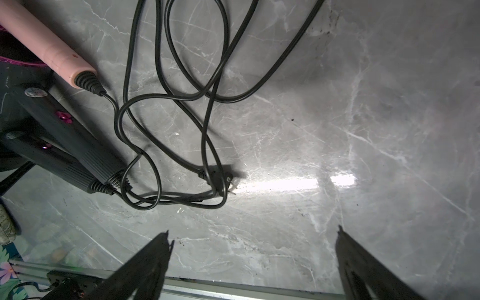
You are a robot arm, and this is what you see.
For alignment with the pink hair dryer near (54, 53), how much vertical motion in the tool frame does the gripper need? Give it in centimetres. Number only. Count up as positive.
9.0

if the hand moves 37 cm straight ahead, does it still fall short of the pink hair dryer near (54, 53)
Reply YES or NO.
NO

Where does the pink hair dryer near (54, 53) sit, left or right, with respect to the gripper?
left

